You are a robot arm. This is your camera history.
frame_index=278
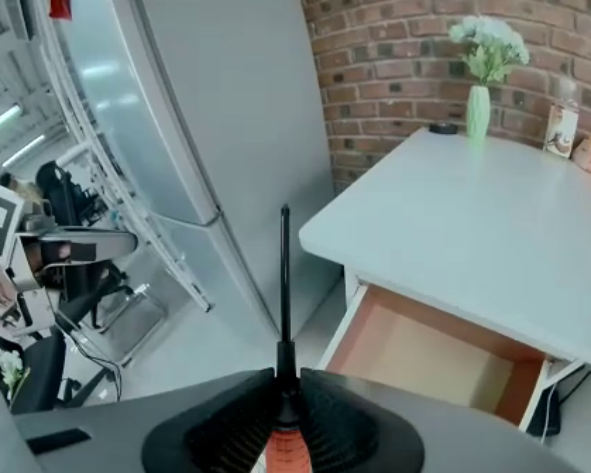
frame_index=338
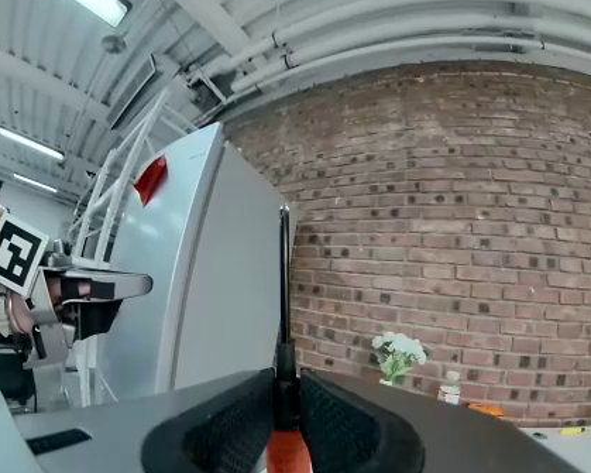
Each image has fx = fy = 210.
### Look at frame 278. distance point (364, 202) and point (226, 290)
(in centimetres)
~52.7 cm

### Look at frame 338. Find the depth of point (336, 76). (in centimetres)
~131.6 cm

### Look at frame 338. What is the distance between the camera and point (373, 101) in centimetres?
~110.0 cm

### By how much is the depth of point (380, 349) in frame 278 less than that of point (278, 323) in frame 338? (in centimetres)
53.0 cm

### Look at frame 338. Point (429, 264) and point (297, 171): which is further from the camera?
Point (297, 171)

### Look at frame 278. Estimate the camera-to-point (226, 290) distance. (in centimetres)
~63.8 cm

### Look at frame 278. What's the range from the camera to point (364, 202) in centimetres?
~26.3 cm

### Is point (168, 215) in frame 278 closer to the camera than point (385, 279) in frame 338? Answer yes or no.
Yes

